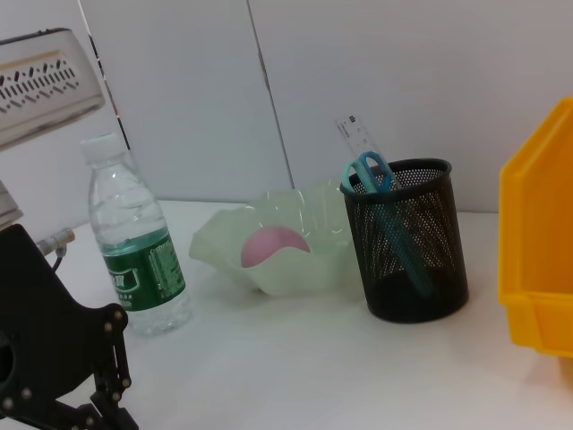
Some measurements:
Operator: is the spot at [528, 159] further away than 79 cm from cam
Robot: nope
Operator: What's the distance from my viewpoint to the spot at [60, 227]? No need to be exact.
Robot: 94 cm
Operator: the depth at the pale green fruit plate at [295, 268]? No need to be exact.
Robot: 46 cm
